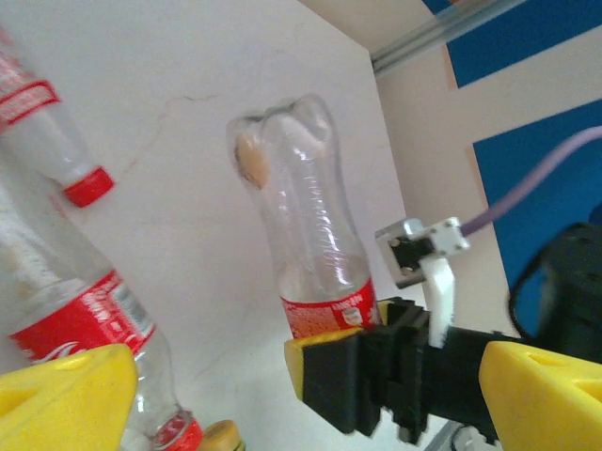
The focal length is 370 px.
<question>Of the two ends of the x-interval covering the red-labelled bottle seen at <285, 152> and the barcode, which, right or left, is set by the red-labelled bottle seen at <285, 152>?
A. right
B. left</question>
<answer>A</answer>
<question>Counting pixel rows from the top of the image, which of the barcode or the red-labelled bottle seen at <285, 152> has the lower row index?
A. the red-labelled bottle
B. the barcode</question>
<answer>A</answer>
<question>If this photo is mirrored horizontally, which side of the barcode will the red-labelled bottle seen at <285, 152> be on, left or right?
A. left
B. right</question>
<answer>A</answer>
